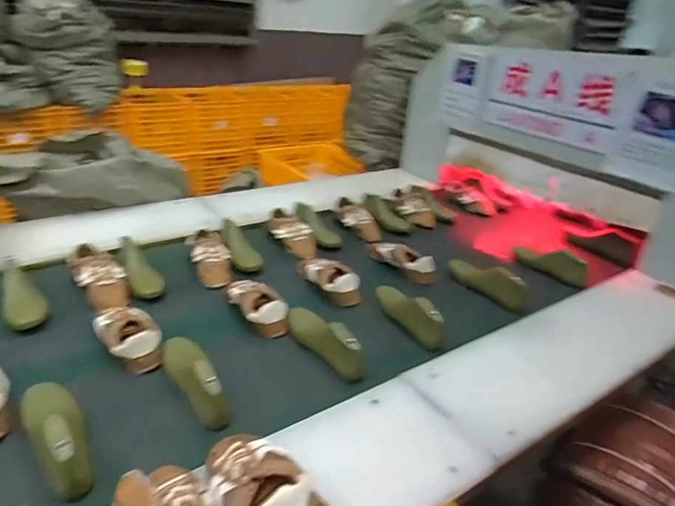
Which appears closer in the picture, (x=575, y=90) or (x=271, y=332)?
(x=271, y=332)

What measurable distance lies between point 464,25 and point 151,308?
1.852m

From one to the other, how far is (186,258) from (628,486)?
1.158 m

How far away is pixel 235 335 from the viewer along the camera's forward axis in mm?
1170

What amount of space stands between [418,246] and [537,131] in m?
0.600

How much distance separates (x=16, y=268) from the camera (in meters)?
1.172

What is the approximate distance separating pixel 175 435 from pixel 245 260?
64.6 cm

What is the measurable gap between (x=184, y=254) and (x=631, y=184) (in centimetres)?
143.6

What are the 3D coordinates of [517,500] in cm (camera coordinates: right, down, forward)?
(43.4, 59.7, 119.0)

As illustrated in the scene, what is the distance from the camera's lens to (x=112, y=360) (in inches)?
40.21

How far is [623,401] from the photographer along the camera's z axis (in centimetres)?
122.5

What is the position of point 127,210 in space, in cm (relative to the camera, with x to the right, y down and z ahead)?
(-73.5, -14.8, 172.4)

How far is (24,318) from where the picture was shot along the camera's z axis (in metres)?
1.073

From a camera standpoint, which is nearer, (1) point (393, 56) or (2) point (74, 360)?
(2) point (74, 360)

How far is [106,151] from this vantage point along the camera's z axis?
177.2 centimetres

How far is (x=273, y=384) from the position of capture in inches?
44.88

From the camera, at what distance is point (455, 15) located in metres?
2.247

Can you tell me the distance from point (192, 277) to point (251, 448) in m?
0.711

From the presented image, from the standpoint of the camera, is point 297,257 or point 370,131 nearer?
point 297,257

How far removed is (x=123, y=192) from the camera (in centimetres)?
164.0

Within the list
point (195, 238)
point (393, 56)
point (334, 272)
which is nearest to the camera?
point (334, 272)

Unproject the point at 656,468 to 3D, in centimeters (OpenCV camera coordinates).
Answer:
(66.6, 44.9, 102.3)

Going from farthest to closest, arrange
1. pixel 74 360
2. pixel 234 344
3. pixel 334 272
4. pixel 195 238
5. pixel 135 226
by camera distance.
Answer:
pixel 135 226
pixel 195 238
pixel 334 272
pixel 234 344
pixel 74 360
